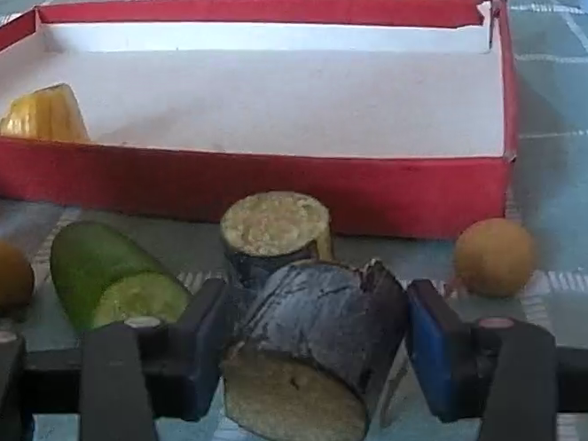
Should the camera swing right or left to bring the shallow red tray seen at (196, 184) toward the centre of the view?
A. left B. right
A
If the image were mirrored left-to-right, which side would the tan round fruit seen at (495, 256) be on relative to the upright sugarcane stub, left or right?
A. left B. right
A
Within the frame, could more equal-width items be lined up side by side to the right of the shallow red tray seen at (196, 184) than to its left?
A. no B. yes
B
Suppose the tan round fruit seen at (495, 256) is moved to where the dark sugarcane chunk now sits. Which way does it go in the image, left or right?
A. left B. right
A
